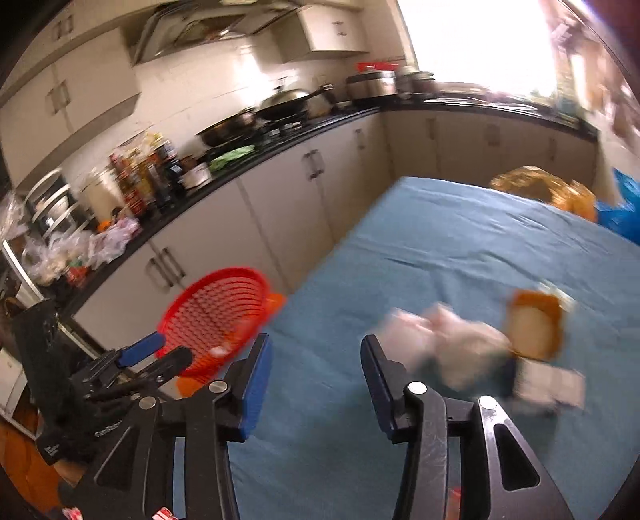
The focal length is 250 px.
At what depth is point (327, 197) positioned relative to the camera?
1206 millimetres

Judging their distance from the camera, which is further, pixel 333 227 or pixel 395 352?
pixel 333 227

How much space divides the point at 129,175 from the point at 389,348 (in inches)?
37.94

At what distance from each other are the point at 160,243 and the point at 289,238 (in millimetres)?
583

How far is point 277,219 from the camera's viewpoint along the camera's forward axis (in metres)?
1.021

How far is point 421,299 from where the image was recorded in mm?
258

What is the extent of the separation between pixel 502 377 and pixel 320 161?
1.140 m

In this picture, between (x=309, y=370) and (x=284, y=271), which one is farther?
(x=284, y=271)

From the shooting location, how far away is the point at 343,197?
1.299 m

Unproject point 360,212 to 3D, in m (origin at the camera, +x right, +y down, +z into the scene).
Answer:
(0.277, -0.392, 1.467)

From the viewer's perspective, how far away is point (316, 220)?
1.200 m

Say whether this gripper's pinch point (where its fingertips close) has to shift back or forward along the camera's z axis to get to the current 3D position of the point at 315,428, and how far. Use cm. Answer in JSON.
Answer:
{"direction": "forward", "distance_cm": 5.7}

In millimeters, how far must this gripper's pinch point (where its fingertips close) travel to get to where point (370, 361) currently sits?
37

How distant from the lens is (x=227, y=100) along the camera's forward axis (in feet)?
3.627

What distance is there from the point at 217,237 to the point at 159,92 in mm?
933

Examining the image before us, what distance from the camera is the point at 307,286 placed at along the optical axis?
0.321m

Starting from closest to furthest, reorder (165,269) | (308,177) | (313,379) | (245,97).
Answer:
(313,379)
(165,269)
(308,177)
(245,97)

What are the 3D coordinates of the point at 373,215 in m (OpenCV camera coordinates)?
(0.100, -0.105, 0.406)

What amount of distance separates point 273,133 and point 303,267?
0.681 meters

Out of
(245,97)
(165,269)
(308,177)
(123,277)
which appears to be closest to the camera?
(123,277)

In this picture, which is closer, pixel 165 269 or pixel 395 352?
pixel 395 352

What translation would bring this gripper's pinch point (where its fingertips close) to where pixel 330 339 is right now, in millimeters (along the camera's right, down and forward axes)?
(14, 30, 123)

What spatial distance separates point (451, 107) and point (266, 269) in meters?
1.383

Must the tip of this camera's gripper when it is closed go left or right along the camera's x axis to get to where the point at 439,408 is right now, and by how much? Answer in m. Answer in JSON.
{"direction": "right", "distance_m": 0.039}

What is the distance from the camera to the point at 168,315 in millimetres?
360

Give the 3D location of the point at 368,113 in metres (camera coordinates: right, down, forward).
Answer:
(0.322, -0.989, 1.234)

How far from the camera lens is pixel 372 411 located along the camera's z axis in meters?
0.186
